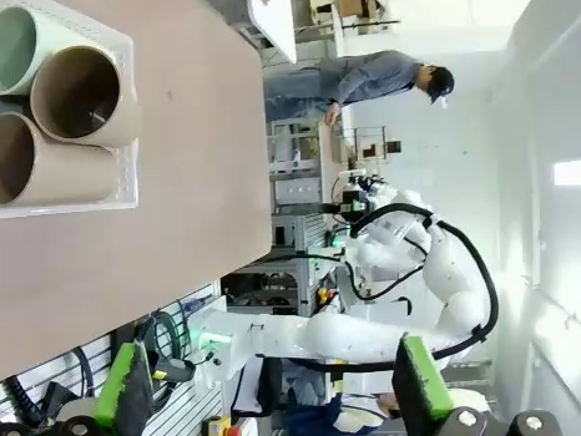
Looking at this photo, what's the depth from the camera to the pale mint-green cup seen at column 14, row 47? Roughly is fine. Close to 36 centimeters.
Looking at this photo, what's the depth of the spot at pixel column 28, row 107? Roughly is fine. Close to 41 centimeters.
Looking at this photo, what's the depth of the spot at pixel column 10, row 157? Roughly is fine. Close to 38 centimeters.
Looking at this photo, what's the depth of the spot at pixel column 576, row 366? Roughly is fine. Close to 271 centimeters.
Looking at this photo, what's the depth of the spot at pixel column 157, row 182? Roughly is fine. Close to 67 centimeters.
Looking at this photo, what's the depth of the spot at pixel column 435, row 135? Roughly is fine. Close to 460 centimeters.
